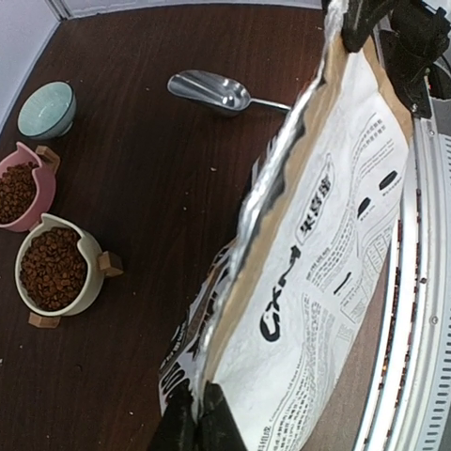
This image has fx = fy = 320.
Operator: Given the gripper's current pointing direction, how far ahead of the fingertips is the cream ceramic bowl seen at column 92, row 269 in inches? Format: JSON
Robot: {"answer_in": 10.0}
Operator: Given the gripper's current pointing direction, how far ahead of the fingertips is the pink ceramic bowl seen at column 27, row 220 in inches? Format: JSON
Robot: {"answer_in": 12.9}
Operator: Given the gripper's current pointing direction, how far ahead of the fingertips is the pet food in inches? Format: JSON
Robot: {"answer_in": 10.0}
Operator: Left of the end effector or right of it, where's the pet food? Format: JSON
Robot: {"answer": "left"}
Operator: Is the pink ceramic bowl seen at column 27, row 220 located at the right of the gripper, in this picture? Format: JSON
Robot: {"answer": false}
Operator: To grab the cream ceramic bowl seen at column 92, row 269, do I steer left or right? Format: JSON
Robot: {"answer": "left"}
